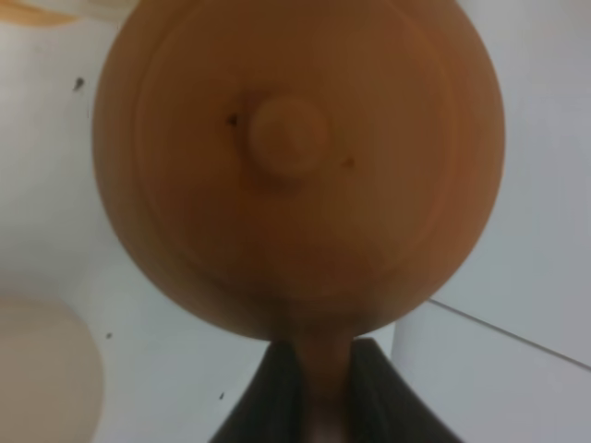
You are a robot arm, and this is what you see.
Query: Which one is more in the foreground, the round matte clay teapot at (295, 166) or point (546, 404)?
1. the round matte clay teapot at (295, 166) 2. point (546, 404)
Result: 1
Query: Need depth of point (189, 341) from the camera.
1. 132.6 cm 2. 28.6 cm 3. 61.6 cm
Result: 2
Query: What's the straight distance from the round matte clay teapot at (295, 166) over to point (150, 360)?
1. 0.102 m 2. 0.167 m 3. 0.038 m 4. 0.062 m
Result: 2
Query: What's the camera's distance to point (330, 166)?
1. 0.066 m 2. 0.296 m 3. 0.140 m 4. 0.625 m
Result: 3
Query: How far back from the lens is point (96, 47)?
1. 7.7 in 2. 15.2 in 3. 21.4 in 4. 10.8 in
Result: 1
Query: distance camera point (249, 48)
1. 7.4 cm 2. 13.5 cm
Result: 2
